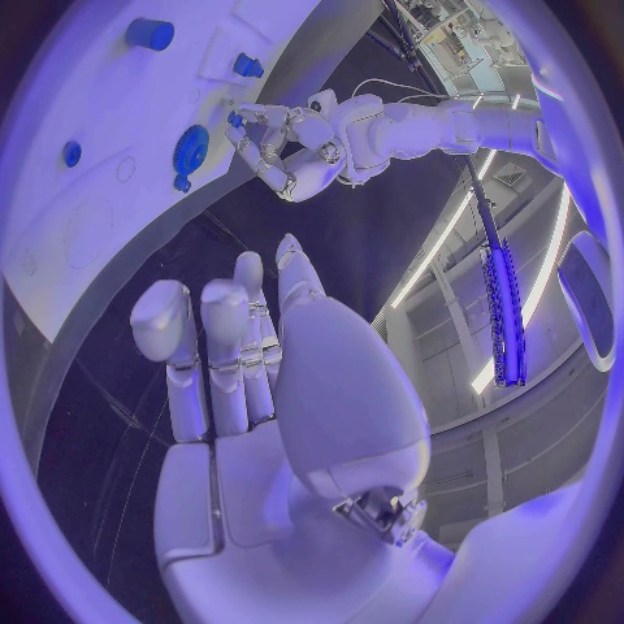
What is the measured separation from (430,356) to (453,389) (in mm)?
567

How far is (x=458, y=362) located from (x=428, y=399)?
606 mm

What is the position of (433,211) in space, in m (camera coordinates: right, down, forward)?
(0.869, -0.545, 0.931)

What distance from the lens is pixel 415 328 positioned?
8.660ft

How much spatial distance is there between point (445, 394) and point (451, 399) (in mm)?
123

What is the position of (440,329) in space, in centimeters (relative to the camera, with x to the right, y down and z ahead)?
(209.0, 22.6, 225.3)

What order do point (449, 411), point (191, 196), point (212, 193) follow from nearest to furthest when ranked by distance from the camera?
1. point (191, 196)
2. point (212, 193)
3. point (449, 411)

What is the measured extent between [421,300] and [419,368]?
0.934 metres

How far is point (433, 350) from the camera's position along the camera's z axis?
7.397ft

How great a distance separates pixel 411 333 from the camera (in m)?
2.599

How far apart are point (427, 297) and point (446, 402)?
1.397m

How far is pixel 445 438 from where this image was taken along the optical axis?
1355 millimetres

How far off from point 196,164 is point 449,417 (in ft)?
9.188

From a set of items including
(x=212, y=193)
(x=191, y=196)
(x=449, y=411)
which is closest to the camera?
(x=191, y=196)

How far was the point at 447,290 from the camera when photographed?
1936mm

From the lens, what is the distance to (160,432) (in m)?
0.468

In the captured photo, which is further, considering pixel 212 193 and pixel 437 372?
pixel 437 372

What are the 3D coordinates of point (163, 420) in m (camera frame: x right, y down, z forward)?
(-0.542, 0.334, 0.489)

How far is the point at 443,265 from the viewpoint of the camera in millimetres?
2367

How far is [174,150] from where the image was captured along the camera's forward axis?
0.483 feet

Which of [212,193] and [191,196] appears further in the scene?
[212,193]

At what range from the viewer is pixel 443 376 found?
6.446 ft
